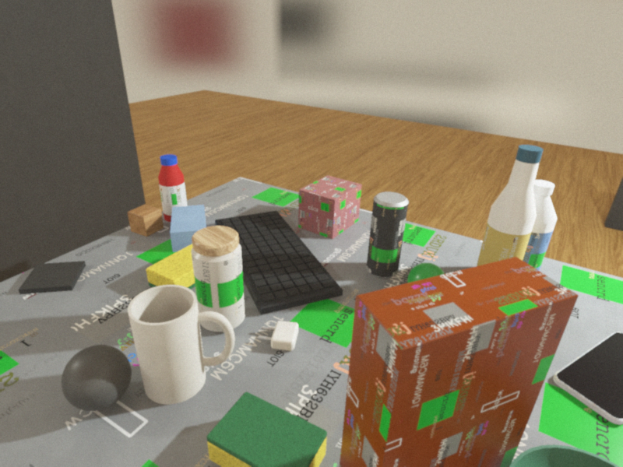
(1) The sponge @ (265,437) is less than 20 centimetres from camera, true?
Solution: Nope.
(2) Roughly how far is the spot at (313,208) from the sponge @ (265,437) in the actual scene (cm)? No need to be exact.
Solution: 48
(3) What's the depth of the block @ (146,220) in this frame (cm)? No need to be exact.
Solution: 78
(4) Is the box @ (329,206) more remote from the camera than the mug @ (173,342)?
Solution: Yep.
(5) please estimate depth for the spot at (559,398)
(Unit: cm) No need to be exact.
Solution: 48
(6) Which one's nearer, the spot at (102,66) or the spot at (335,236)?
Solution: spot at (335,236)
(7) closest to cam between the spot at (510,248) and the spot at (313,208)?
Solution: spot at (510,248)
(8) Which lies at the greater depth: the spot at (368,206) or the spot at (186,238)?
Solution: spot at (368,206)
